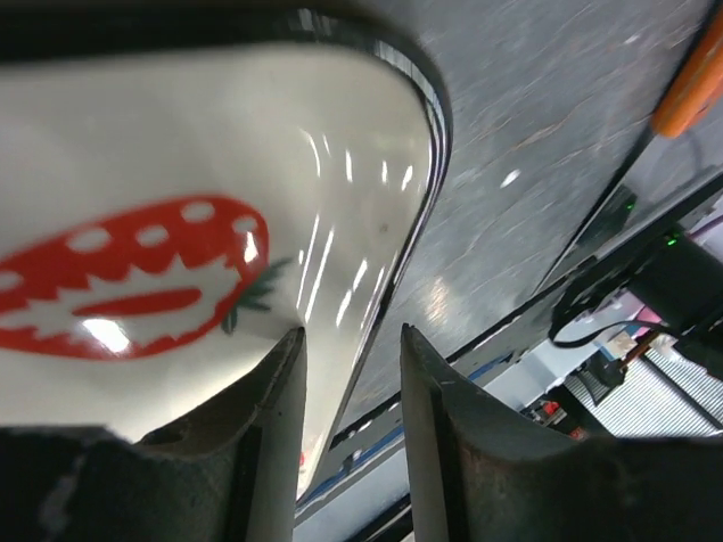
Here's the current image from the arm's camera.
what's the real distance the spot at pixel <570, 136> to the spot at pixel <368, 287>
I need it in metres. Format: JSON
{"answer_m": 0.091}
I want the one farther from the camera, the spot at pixel <411, 190> or the spot at pixel <368, 287>. Format: JSON
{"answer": "spot at pixel <368, 287>"}
From this vantage point, how far off is the spot at pixel <570, 136>? I need it in metres. Format: JSON
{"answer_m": 0.176}
Okay, how far behind the spot at pixel <241, 353> does the spot at pixel <434, 296> sit? I need it in metres. Format: JSON
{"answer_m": 0.067}
